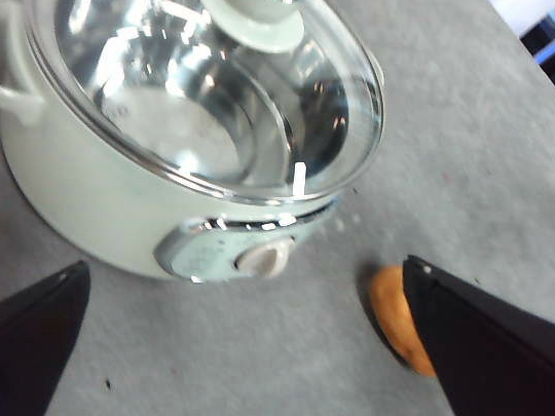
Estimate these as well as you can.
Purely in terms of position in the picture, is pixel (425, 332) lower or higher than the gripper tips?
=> Lower.
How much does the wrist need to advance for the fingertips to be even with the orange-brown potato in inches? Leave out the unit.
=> 8.7
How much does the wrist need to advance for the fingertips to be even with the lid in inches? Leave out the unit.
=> 11.5
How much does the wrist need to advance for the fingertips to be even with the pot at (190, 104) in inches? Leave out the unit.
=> 11.8
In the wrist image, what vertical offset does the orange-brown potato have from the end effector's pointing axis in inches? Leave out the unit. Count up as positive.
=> -6.5
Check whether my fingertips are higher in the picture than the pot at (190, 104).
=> No.
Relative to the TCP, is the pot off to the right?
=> No.
